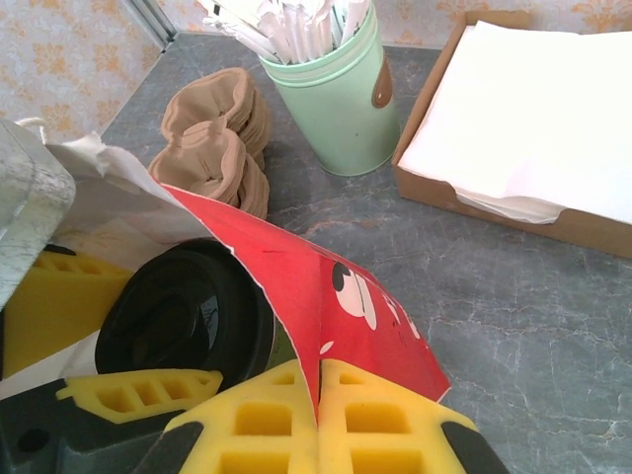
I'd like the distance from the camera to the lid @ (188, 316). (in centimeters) 16.7 cm
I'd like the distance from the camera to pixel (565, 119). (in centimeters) 33.0 cm
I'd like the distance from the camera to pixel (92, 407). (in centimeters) 10.8 cm
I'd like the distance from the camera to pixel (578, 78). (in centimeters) 34.6 cm
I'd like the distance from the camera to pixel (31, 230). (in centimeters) 8.3 cm
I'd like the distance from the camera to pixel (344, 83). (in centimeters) 32.5 cm
